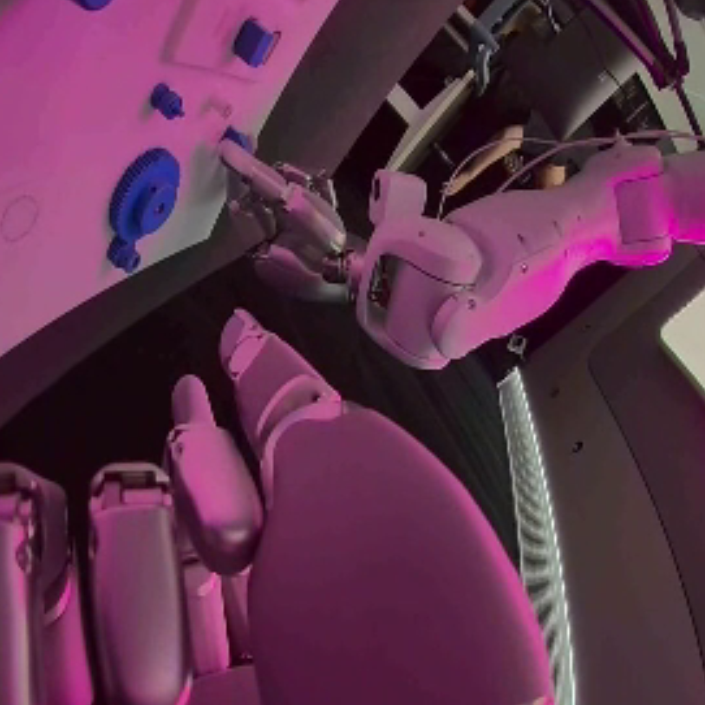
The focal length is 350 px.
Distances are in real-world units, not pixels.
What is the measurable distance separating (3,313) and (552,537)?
7.043 feet

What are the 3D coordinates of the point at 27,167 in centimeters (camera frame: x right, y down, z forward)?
(-14.8, -8.4, 11.7)

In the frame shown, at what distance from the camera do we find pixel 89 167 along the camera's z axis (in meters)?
0.160

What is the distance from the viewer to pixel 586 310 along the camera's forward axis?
2.826 m

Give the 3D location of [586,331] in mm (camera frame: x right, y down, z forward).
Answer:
(1938, -229, 2641)

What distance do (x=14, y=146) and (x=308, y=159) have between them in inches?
18.43

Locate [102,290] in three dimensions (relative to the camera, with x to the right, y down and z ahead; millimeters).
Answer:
(-200, -52, 242)

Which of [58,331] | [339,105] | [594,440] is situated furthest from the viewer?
[594,440]

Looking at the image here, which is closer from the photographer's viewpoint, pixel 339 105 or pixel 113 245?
pixel 113 245

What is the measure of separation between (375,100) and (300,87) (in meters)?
0.320

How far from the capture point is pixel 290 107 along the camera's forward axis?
0.356 m

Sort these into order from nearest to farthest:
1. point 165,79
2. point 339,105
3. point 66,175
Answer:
1. point 66,175
2. point 165,79
3. point 339,105

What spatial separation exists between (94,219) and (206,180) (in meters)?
0.130

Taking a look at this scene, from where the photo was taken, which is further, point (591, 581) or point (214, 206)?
point (591, 581)

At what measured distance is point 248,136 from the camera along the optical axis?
0.320 metres

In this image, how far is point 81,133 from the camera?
140mm

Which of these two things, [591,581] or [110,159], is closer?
[110,159]

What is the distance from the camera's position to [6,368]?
0.174 meters

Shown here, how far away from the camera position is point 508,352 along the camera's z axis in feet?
9.489

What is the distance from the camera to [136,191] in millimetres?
201

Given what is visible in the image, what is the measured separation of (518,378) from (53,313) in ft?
10.553

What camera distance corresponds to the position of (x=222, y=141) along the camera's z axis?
10.93 inches

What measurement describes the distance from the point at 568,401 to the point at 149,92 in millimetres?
2717
